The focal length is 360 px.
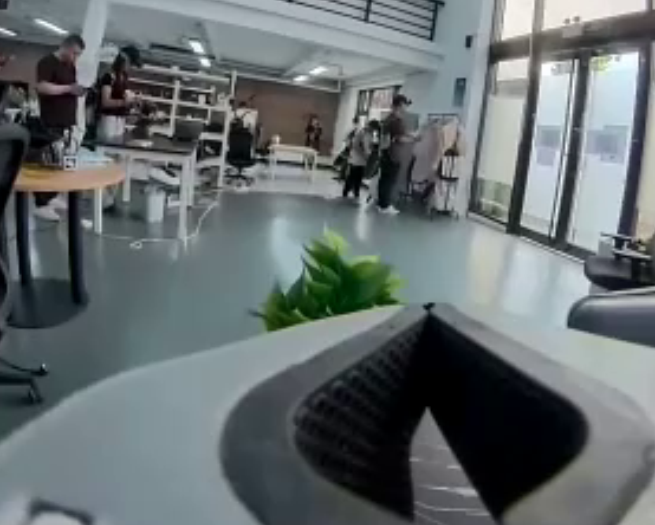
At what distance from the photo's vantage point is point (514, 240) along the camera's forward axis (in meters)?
4.15

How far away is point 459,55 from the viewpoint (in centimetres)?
449.6

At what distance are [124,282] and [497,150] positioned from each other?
4.52 meters

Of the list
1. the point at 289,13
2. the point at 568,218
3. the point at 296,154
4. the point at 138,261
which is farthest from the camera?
the point at 296,154

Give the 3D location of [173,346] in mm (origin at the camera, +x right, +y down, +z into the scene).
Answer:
(-766, 439, 1893)

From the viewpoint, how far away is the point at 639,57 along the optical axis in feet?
7.49

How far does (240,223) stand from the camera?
384.2 cm

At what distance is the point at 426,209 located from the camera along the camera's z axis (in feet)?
16.68

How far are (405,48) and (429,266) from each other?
3818 mm

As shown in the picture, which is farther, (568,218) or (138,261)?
(568,218)

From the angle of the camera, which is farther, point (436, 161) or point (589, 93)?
point (436, 161)

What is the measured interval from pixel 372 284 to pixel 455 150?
4713 mm

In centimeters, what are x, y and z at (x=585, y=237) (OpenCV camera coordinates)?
(283.3, -10.5, 338.7)

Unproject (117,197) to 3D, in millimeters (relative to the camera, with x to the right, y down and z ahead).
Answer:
(-2336, -576, 3879)

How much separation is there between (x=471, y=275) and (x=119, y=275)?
2.71m

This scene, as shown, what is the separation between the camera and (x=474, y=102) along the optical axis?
4431 millimetres

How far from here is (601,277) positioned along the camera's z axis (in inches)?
74.68

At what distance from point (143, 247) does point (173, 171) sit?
2344 mm

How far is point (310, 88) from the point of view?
6.46 m

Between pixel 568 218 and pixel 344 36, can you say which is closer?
pixel 568 218

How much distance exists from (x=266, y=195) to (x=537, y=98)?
13.252 feet

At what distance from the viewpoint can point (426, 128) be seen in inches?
185.39

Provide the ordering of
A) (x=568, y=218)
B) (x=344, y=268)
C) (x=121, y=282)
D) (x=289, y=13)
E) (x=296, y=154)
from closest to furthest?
(x=344, y=268) < (x=121, y=282) < (x=568, y=218) < (x=289, y=13) < (x=296, y=154)
